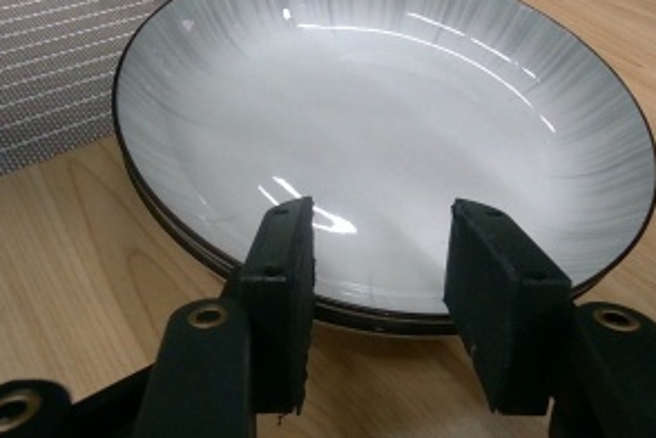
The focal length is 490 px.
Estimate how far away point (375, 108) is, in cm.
20.4
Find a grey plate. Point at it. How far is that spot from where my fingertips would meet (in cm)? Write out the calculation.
Where the fingertips would meet: at (371, 246), depth ≈ 11.2 cm
Grey plate: at (387, 119), depth ≈ 20.1 cm
Forward = object depth - fingertip depth = 20.1 - 11.2 = 8.9 cm
Right of the fingertips ≈ 1.3 cm
Down from the fingertips ≈ -4.7 cm
Straight-line distance = √(forward² + right² + down²) = √(8.9² + 1.3² + (-4.7)²) = 10.1 cm
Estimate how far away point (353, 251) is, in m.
0.158
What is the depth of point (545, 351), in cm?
7.4
